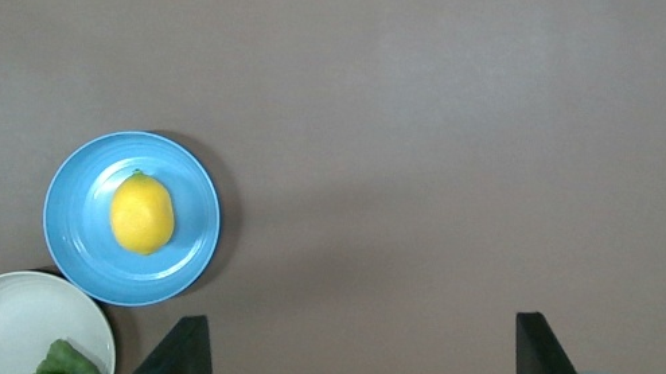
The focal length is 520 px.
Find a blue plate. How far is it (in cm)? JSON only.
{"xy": [116, 276], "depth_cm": 59.9}
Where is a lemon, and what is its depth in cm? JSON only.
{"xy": [143, 213], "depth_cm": 54.6}
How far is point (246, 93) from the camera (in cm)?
61.0
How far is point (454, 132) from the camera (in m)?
0.612
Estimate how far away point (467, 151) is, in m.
0.612
